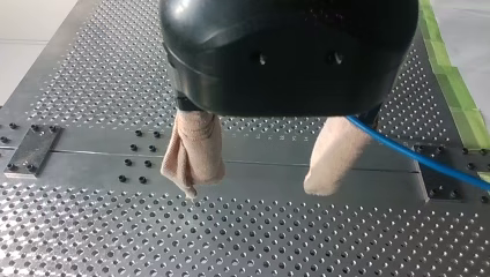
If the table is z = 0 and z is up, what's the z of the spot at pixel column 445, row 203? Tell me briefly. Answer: Its height is 0.0 cm.
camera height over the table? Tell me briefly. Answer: It's 43.9 cm up.
